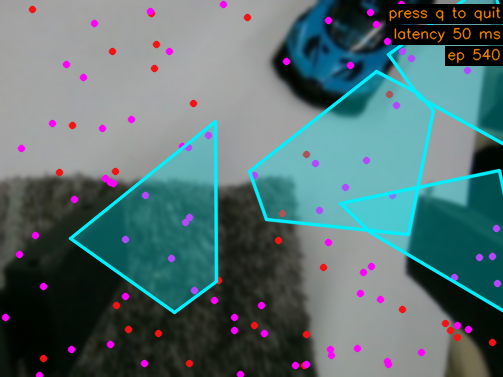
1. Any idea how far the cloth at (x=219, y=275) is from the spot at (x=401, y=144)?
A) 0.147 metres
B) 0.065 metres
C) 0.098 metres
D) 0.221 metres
A
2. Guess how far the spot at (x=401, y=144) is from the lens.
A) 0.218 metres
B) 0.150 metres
A
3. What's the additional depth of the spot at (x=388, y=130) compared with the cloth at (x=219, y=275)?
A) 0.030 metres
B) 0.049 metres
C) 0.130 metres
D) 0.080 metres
D
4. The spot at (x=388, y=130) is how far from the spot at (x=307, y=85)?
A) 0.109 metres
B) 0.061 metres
B
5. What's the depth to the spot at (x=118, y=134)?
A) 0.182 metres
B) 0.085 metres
A
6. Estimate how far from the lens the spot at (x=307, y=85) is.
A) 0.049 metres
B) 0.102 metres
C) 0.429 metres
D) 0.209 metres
D
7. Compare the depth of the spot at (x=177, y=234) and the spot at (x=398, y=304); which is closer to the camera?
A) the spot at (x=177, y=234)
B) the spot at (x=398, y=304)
A
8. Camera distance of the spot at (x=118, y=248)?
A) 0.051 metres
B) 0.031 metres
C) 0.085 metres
C
